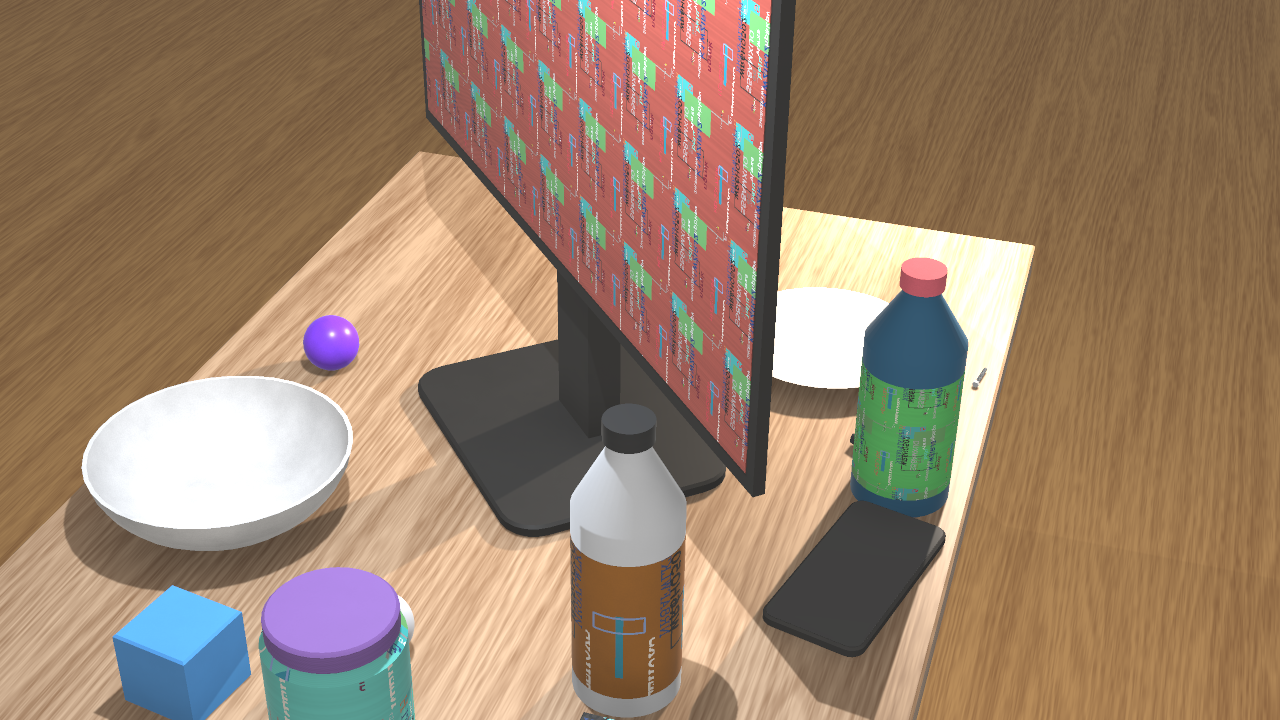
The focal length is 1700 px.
The bowl at (218, 461) is how far from the camera? Don't use digits.
One thousand two hundred eight millimetres
420 millimetres: is the cube at (182, 655) farther than that from the camera? (Y/N)
Y
Taking 500 millimetres as the threshold, is the spot at (183, 510) beyond it from the camera? (Y/N)
Y
Tell me how far it is between the cube at (182, 655) and the spot at (255, 290). Don't use digits.
Two thousand three hundred eighty-nine millimetres
Which is nearest the camera out of the phone at (854, 578) and the spot at (948, 277)?
The phone at (854, 578)
Tell me the distance between the camera and the spot at (313, 451). Don't use digits.
One thousand one hundred ninety-seven millimetres
Which one's nearer, the spot at (255, 290) or the spot at (375, 546)?
The spot at (375, 546)
